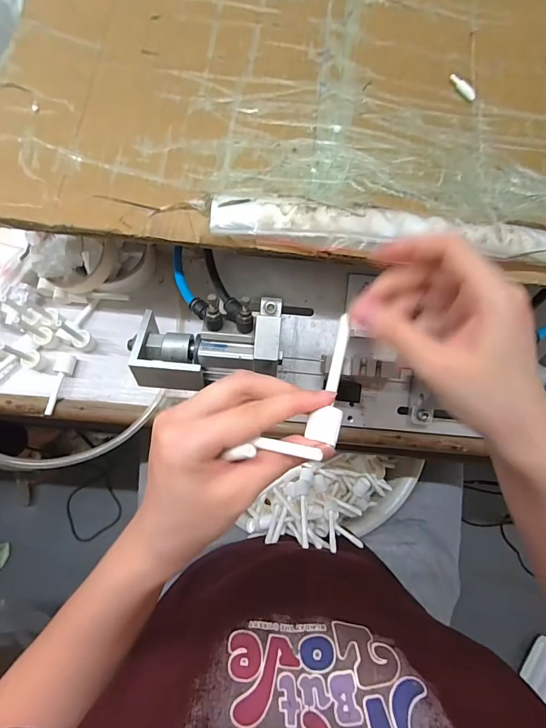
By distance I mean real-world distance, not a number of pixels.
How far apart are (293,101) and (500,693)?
45.1cm

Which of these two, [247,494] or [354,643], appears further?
[354,643]

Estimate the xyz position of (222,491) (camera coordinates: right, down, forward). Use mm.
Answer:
(-26, 66, 195)

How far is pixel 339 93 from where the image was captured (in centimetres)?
32.2

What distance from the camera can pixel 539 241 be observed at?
0.28 meters

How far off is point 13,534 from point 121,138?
111.2cm

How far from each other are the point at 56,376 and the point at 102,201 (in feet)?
0.63

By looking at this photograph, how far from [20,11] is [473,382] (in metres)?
0.50

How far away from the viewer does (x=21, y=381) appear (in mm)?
406

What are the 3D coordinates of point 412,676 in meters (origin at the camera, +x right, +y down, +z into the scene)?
(0.079, 0.177, 0.214)

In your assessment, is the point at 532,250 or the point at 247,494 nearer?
the point at 247,494

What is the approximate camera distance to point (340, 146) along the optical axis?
0.31m

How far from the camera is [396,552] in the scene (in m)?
0.48

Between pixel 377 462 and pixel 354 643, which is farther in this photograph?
pixel 377 462

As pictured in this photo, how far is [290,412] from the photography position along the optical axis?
200 millimetres

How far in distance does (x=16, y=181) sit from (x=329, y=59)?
285mm

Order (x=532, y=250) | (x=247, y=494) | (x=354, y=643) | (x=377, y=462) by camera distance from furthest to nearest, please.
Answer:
(x=377, y=462) > (x=532, y=250) > (x=354, y=643) > (x=247, y=494)

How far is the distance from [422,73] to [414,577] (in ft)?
1.77

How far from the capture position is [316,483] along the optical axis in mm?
506

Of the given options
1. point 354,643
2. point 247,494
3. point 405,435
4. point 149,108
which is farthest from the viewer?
point 405,435

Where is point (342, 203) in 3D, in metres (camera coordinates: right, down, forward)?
(0.053, -0.122, 0.287)

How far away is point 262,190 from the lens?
0.980 feet

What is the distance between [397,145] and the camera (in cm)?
31.2
